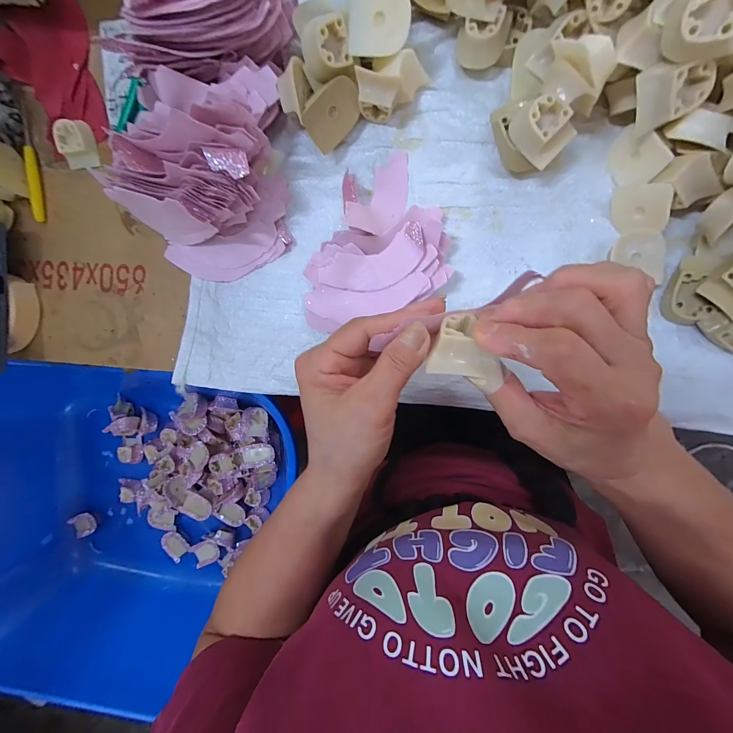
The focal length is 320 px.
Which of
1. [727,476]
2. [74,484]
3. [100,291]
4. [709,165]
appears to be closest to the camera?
[709,165]

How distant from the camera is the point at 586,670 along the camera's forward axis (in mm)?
153

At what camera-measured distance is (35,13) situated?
32.0cm

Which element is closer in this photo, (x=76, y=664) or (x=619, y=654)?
(x=619, y=654)

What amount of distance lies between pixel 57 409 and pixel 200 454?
0.323m

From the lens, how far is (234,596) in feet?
0.817

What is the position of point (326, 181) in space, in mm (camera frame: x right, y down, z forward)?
(-41, -189, 327)

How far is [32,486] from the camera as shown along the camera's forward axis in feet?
2.021

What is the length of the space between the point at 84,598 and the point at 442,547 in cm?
84.8

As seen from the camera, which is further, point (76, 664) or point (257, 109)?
point (76, 664)

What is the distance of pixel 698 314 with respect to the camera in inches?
10.77

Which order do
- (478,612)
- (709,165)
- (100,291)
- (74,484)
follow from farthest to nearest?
(74,484), (100,291), (709,165), (478,612)

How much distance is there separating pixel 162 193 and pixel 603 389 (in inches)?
14.40

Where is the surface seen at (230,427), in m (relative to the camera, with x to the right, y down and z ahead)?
(-0.229, 0.103, 0.537)

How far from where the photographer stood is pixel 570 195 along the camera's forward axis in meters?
0.302

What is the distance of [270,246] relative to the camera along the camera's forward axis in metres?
0.336

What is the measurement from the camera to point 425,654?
0.162 meters

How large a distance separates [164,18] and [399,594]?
1.435 feet

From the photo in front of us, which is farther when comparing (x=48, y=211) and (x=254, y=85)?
(x=48, y=211)

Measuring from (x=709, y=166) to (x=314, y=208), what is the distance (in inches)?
12.90

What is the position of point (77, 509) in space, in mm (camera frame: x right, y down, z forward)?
(-569, 282, 629)

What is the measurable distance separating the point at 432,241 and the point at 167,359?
0.314 metres

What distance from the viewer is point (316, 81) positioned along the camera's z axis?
0.288 meters
